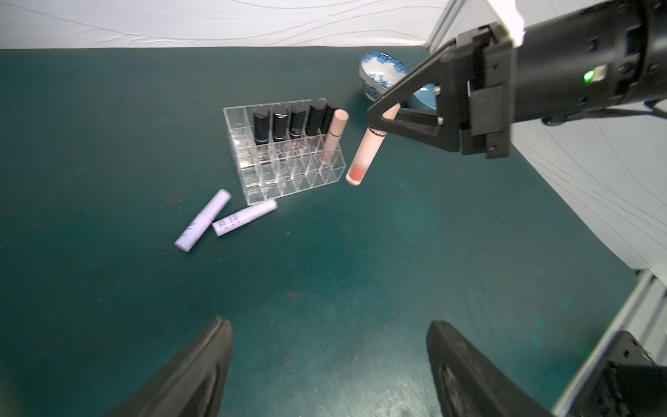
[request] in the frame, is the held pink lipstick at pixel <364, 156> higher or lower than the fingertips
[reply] higher
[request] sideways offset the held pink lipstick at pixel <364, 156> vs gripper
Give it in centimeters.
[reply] 3.3 right
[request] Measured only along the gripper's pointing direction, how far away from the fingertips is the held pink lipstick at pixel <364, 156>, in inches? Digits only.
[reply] 6.2
